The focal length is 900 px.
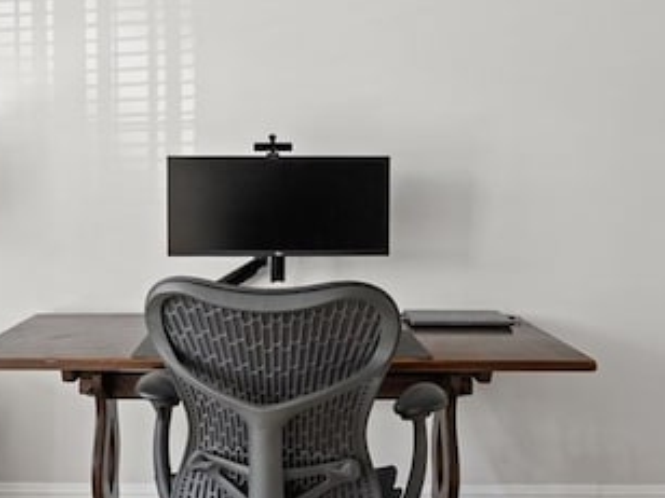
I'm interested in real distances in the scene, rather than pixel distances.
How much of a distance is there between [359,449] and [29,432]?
5.29 ft

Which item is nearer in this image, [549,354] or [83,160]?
[549,354]

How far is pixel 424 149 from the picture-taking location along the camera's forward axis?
10.7ft

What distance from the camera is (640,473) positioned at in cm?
345

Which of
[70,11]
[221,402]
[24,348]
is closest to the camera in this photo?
[221,402]

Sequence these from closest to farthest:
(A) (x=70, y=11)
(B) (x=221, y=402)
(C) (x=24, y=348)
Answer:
(B) (x=221, y=402) < (C) (x=24, y=348) < (A) (x=70, y=11)

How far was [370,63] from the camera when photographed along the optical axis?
10.5 feet

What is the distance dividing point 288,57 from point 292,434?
160 cm

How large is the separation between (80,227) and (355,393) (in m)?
1.51

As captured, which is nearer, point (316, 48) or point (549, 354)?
point (549, 354)

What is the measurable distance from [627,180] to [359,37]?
1.07 meters

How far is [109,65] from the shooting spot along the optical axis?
3.11m

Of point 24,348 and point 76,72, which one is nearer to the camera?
point 24,348

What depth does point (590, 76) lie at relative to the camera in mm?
3292

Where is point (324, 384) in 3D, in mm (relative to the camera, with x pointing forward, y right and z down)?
(1981, -21, 290)

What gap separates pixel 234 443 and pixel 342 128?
4.89 feet

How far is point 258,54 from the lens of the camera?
316 centimetres

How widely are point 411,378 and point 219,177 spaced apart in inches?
34.3

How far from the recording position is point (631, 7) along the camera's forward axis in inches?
130

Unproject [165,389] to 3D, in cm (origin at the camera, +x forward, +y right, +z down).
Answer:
(216, -40, 34)

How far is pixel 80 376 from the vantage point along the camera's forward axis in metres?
2.51

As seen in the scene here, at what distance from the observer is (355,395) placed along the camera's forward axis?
203 centimetres

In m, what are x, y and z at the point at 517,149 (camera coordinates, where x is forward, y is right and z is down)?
(3.28, 0.64, -0.36)
